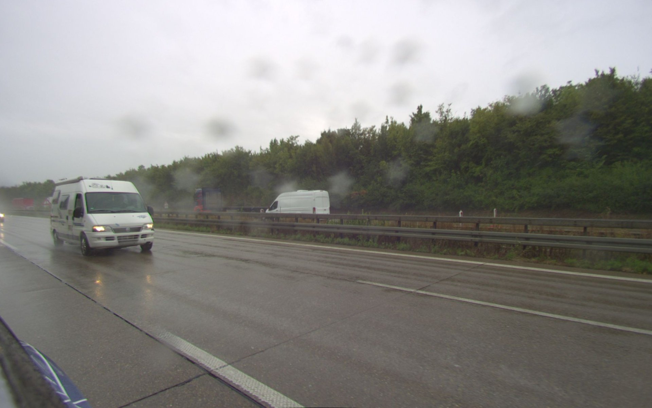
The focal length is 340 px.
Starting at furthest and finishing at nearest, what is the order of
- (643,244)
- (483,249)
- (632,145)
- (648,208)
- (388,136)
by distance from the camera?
(388,136), (632,145), (648,208), (483,249), (643,244)

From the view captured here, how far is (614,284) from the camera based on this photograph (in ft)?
25.6

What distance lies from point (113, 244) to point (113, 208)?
121 cm

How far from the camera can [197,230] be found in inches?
795

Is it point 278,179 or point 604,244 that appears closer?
point 604,244

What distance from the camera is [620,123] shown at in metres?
29.2

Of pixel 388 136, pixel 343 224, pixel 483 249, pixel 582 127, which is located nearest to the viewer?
pixel 483 249

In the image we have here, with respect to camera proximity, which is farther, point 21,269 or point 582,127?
point 582,127

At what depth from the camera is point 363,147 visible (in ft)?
157

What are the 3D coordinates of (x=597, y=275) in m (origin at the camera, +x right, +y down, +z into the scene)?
(6.36, 1.63, 7.79)

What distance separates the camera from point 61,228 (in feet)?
39.5

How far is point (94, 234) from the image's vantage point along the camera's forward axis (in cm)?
1155

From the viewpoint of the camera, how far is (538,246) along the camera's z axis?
8947 millimetres

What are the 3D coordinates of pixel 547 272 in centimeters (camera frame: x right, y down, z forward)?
(545, 162, 815)

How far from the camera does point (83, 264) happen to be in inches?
362

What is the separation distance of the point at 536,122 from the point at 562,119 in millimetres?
3317

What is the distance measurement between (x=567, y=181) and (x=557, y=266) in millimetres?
27147

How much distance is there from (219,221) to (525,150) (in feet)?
96.9

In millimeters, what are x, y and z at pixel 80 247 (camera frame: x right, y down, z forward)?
(-8055, 1437, 11351)

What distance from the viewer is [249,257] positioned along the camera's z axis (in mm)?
10205

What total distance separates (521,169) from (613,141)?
7390 millimetres

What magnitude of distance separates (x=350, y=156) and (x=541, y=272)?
39293mm
